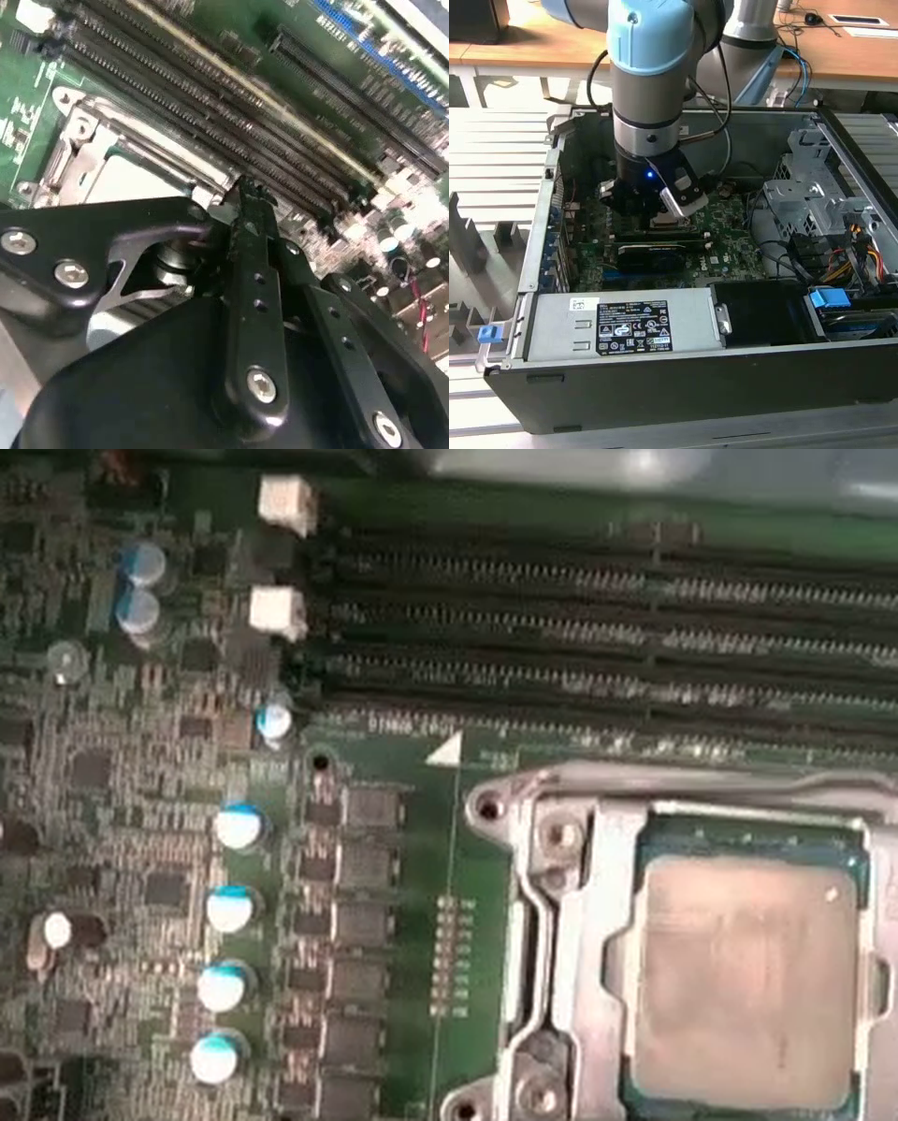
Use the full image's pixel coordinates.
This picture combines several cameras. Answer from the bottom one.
### Is the small square cpu @ [744, 975] more than 0.06 metres wide, edge to edge?
No.

### How far off is the thin grey metal cpu cover @ [550, 862] from whoever took this picture, in m?
0.180 metres.

